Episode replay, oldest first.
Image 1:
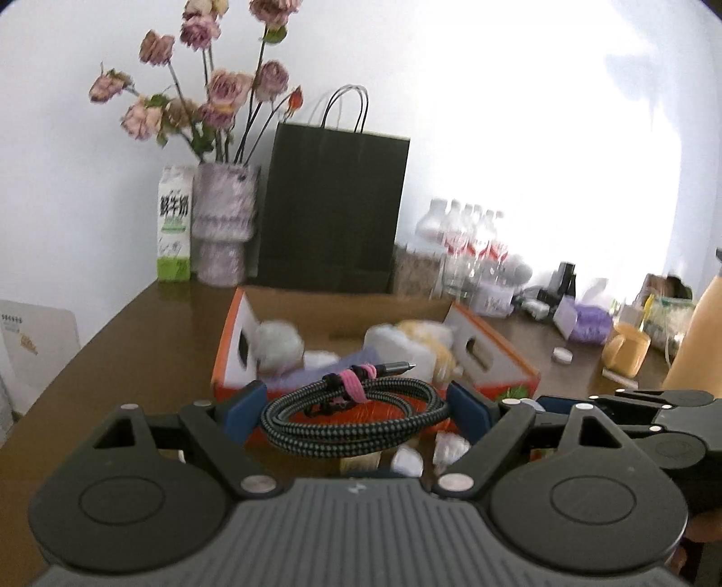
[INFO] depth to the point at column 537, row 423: 87 millimetres
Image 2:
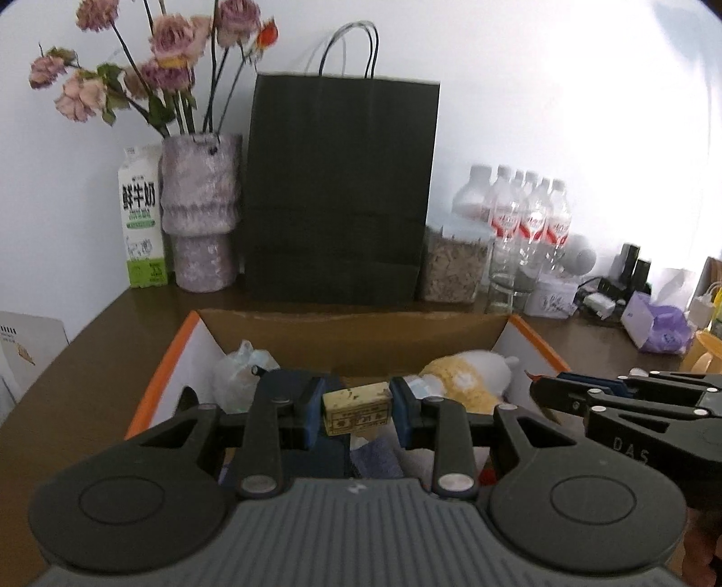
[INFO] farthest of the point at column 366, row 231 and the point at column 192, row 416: the point at column 366, row 231
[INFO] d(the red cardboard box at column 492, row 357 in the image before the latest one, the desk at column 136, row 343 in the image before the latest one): 480 millimetres
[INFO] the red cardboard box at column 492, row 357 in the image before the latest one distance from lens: 408 millimetres
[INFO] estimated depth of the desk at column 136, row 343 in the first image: 389 millimetres
